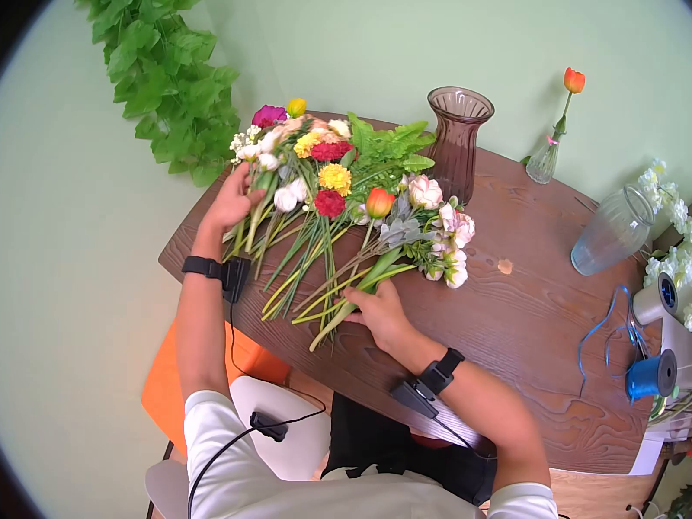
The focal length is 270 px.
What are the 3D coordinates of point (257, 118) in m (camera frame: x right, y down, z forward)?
(-0.222, -0.342, 0.561)

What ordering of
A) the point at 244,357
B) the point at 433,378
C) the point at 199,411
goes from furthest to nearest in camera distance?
the point at 244,357 > the point at 433,378 > the point at 199,411

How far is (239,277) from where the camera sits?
378mm

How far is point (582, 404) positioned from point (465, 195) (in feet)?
1.417

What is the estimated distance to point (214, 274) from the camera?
1.123 feet

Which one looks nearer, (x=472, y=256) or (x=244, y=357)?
(x=472, y=256)

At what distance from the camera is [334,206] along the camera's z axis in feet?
1.177

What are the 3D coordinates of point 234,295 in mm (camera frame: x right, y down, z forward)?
(-169, 54, 375)

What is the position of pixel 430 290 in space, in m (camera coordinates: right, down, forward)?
(0.133, 0.049, 0.407)

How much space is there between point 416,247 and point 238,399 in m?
0.627

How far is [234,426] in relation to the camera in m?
0.228

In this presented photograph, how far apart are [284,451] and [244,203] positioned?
609mm

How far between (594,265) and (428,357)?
15.12 inches

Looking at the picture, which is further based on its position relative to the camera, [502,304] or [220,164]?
[220,164]

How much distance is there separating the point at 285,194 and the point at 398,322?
0.243 metres

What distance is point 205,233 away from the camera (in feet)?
1.122

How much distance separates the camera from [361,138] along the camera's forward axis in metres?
0.399

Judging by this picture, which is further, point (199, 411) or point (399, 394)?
point (399, 394)

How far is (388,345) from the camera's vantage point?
32.3cm

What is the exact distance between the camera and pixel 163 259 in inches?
21.19

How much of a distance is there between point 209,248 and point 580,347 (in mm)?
610

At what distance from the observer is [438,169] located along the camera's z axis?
1.273 ft

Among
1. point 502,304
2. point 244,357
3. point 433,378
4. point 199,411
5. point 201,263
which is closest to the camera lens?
point 199,411
